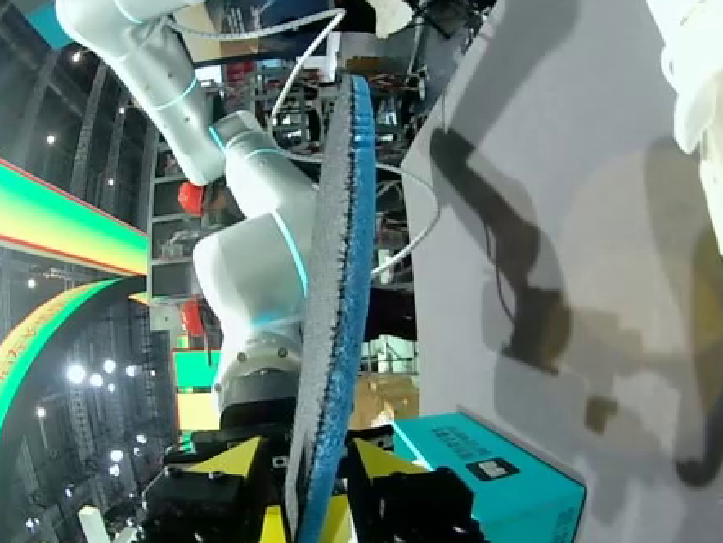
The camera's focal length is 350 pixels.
Question: What's the additional depth of the spot at (148,411) compared with the spot at (82,180)? Tell me briefly.
Answer: The spot at (148,411) sits 166 centimeters further back.

Question: What's the range from the camera to the spot at (77,159)? Tell me briefly.
Answer: Maybe 401 centimeters.

Question: I need the actual distance from the spot at (148,411) to the spot at (409,133), not the on-screen one. Tell me briefly.
Answer: Around 688 centimeters, point to point.

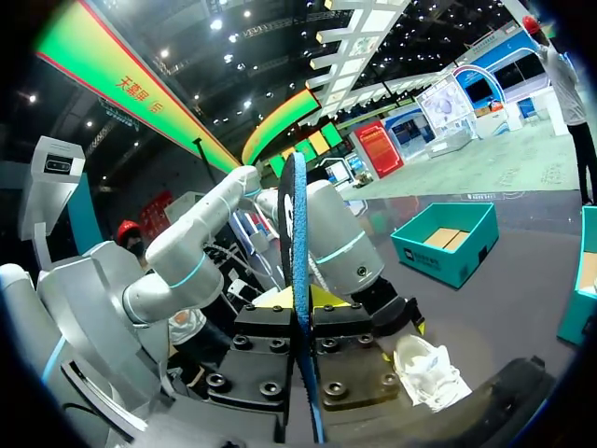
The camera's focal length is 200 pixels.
Question: What's the additional depth of the spot at (420,189) compared with the spot at (189,304)? Tell me briefly.
Answer: The spot at (420,189) sits 343 centimeters further back.

Question: What's the range from the camera to the spot at (253,66)? Tell me briefly.
Answer: Maybe 479 centimeters.

Question: I need the actual distance from the spot at (152,101) to the spot at (189,304), not the on-screen one. Tell me briefly.
Answer: Around 606 centimeters, point to point.

